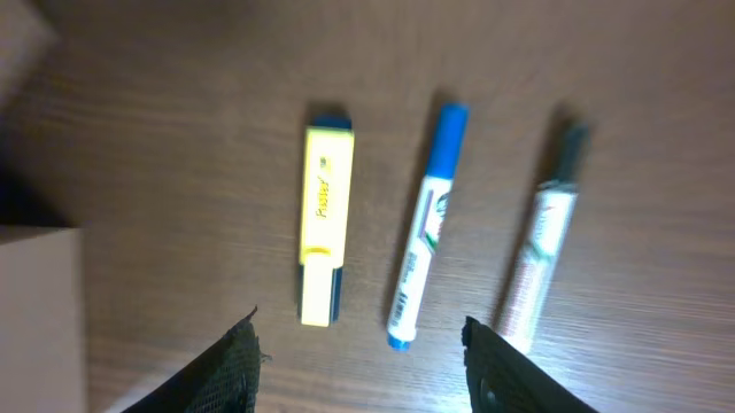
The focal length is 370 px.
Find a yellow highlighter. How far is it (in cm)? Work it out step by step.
Location: (330, 137)
Opposite edges: (319, 325), (331, 117)
Apparent span = sqrt((331 - 319)^2 + (325 - 117)^2) = 208 px
Actual span: about 11.8 cm
Depth = focal length * actual span / apparent span = 370 * 11.8 / 208 = 21.0 cm
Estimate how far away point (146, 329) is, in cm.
23.3
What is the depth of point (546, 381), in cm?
6.4
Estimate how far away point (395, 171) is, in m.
0.214
